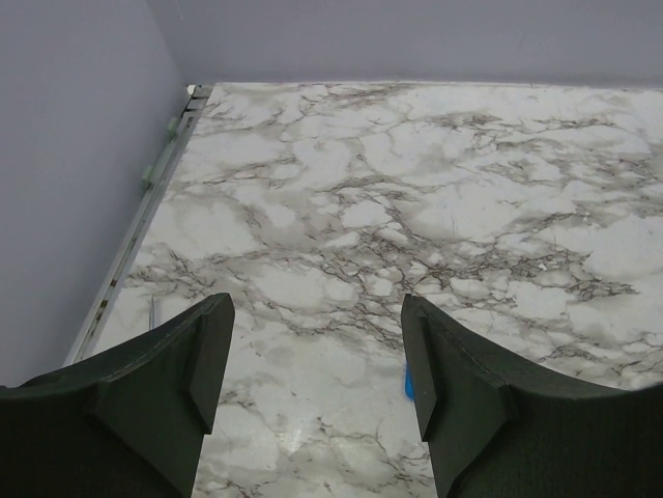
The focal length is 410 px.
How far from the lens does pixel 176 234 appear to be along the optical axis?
49.2 cm

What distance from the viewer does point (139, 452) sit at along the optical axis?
0.078 meters

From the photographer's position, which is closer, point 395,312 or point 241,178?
point 395,312

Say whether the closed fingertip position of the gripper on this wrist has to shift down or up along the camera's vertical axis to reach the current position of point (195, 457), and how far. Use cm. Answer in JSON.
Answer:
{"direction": "down", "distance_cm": 3.6}

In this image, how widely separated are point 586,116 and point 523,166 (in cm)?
13.5

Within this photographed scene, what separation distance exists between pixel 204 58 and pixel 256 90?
0.098m

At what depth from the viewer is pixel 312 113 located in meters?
0.592

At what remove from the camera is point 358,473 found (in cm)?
34.0

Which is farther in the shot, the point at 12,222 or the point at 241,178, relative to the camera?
the point at 241,178

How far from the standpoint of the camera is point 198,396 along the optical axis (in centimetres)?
11.0

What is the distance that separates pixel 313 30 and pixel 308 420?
20.33 inches

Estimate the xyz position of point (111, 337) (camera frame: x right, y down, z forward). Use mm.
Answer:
(-237, 89, 427)

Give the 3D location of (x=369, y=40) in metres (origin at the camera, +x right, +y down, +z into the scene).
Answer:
(0.049, -0.306, 0.580)

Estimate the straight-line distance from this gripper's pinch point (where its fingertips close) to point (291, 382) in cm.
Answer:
26.0

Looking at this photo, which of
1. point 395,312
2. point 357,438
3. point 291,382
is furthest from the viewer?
point 395,312

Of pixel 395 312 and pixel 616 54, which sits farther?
pixel 616 54

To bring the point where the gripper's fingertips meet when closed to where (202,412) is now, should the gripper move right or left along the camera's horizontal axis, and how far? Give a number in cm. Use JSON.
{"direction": "left", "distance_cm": 3.0}

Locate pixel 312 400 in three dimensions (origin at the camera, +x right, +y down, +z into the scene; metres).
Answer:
(-0.021, 0.136, 0.375)

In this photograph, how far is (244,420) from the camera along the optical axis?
37.1 centimetres

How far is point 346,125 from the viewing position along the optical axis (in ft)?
1.877

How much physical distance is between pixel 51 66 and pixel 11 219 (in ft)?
0.545

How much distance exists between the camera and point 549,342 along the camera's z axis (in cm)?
38.6

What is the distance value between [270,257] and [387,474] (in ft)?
0.816

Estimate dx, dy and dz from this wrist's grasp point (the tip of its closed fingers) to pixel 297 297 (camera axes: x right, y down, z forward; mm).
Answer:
(-33, 27, 285)

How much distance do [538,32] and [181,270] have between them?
0.552 m

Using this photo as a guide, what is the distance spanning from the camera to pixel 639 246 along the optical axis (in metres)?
0.432

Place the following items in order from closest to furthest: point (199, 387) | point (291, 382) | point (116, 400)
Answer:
point (116, 400) → point (199, 387) → point (291, 382)
